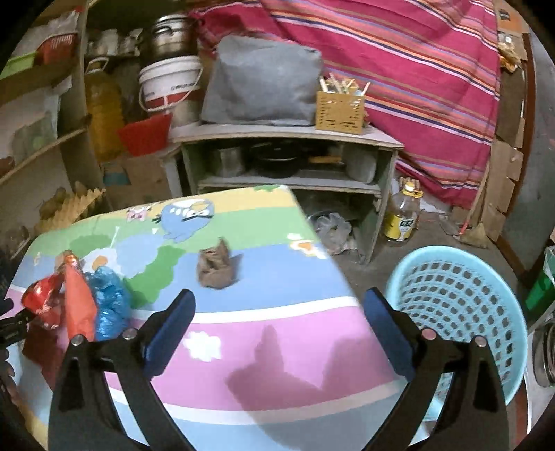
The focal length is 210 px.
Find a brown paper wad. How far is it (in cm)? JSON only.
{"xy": [217, 267], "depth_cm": 22.5}
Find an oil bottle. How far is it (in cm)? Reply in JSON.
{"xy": [404, 215], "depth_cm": 93.1}
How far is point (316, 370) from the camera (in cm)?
15.6
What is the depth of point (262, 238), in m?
0.306
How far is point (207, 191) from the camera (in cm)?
83.1
